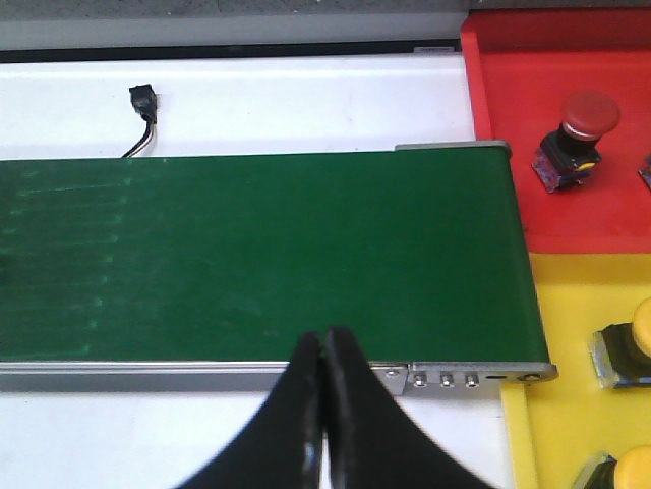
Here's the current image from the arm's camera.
Q: Find the distance between the spot at pixel (617, 157) and the camera.
[a] 148.4 cm
[b] 41.1 cm
[c] 282.0 cm
[d] 78.1 cm
A: b
Q: how far between the spot at pixel (110, 192) and the spot at pixel (407, 176)
[a] 20.4 cm
[b] 35.2 cm
A: a
Q: Camera-to-spot at pixel (407, 176) range?
[a] 16.4 cm
[b] 33.8 cm
A: b
Q: How far away from the viewer does the spot at pixel (59, 372) sit?
[a] 20.8 cm
[b] 14.7 cm
[c] 29.5 cm
A: c
